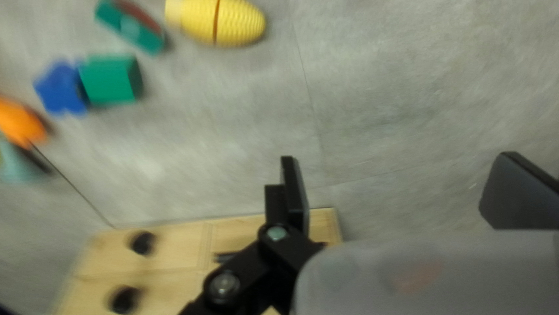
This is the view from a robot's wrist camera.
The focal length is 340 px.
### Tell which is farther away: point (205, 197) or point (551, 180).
point (205, 197)

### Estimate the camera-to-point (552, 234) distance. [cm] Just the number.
8.5

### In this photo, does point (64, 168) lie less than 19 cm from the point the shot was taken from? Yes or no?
No.

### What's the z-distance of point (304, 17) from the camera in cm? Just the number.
29.8

